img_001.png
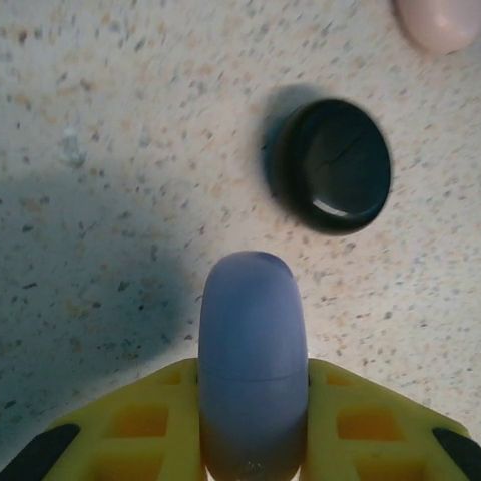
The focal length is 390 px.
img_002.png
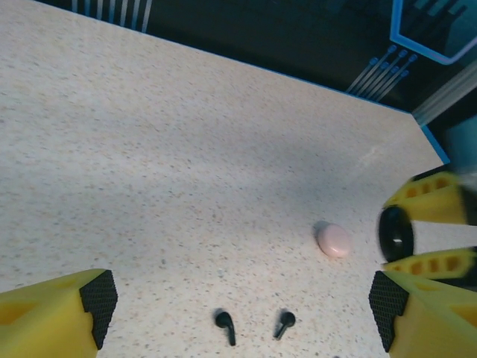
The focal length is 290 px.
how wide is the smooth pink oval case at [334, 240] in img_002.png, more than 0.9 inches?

Yep.

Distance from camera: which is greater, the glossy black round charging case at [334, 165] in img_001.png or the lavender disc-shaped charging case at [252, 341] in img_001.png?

The glossy black round charging case.

